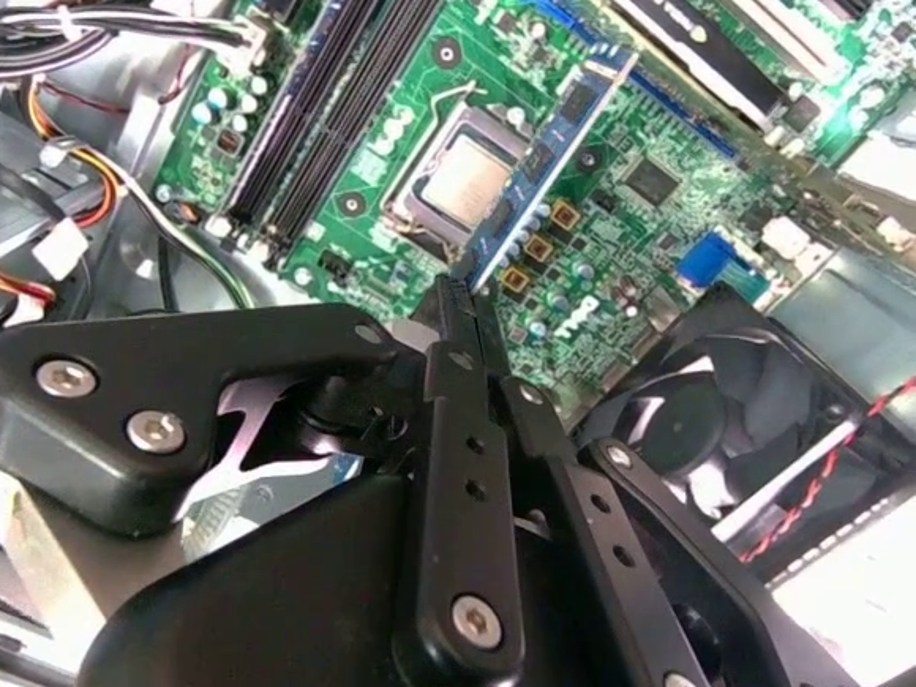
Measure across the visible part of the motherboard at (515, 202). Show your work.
True size ≈ 27.7 cm
Endpoints: (161, 202), (855, 202)
Size in the image = 855 - 161 = 694 px
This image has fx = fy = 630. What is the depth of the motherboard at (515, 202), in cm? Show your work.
Distance = focal length × true size / size in the image = 630 × 27.7 / 694 = 25.1 cm
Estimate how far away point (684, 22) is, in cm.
18.3
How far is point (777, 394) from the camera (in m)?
0.198
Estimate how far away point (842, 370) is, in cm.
21.7
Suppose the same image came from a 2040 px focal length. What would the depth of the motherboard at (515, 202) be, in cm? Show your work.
Distance = focal length × true size / size in the image = 2040 × 27.7 / 694 = 81.4 cm
